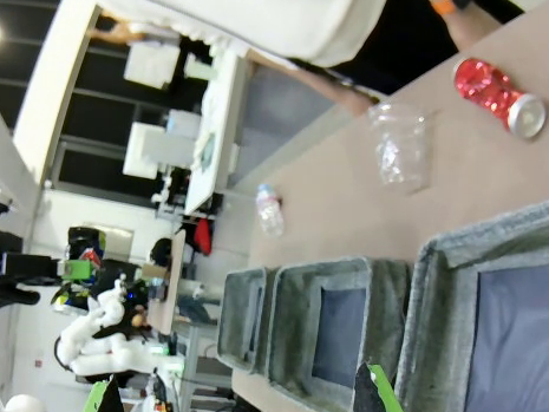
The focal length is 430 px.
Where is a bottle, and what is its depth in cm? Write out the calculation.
Location: (267, 201)
Edge pixels: (264, 184), (274, 236)
Size in the image = sqrt((274 - 264)**2 + (236 - 184)**2) = 53 px
Actual size ~ 13.4 cm
Depth = focal length * actual size / size in the image = 430 * 13.4 / 53 = 108.7 cm
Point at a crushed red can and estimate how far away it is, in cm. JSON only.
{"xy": [482, 83], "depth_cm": 38.6}
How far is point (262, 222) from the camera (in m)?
1.160
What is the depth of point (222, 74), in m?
2.183
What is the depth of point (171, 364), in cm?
244.6
